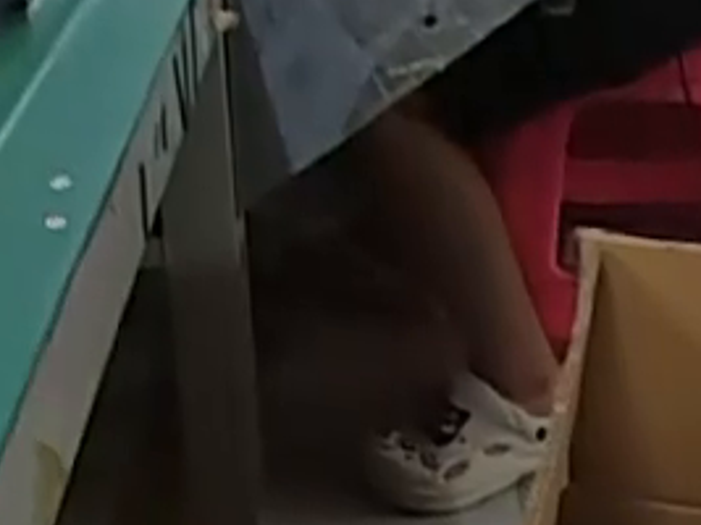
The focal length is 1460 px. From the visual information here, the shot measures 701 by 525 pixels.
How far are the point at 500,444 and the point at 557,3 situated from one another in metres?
0.730

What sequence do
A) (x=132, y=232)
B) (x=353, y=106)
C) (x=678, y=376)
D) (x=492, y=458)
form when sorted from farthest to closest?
(x=492, y=458), (x=353, y=106), (x=678, y=376), (x=132, y=232)

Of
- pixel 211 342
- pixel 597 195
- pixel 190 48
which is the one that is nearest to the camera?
pixel 190 48

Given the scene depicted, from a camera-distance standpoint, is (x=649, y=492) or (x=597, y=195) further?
(x=597, y=195)

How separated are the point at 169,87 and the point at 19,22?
12.3cm

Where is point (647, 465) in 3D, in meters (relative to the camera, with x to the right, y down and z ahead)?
(0.180, 0.124, 0.894)

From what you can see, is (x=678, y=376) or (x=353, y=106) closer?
(x=678, y=376)

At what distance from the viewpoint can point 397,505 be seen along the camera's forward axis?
5.161 feet

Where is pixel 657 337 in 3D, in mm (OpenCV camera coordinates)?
(178, 43, 853)

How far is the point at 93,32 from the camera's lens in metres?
0.694

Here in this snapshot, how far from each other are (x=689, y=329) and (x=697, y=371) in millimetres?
28

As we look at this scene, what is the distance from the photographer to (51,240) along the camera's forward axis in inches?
19.75

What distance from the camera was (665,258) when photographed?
82.7cm

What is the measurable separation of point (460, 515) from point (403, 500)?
64 mm

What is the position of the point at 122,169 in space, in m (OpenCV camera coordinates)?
(-0.093, -0.038, 0.592)

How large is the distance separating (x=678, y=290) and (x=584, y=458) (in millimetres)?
130

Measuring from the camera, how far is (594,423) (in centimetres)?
88.9

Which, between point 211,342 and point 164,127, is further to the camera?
point 211,342

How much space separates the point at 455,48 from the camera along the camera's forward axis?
0.930 meters

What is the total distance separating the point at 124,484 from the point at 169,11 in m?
0.961

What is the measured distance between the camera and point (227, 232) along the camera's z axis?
0.994 metres

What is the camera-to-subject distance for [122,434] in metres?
1.639

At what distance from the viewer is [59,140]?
1.852 ft
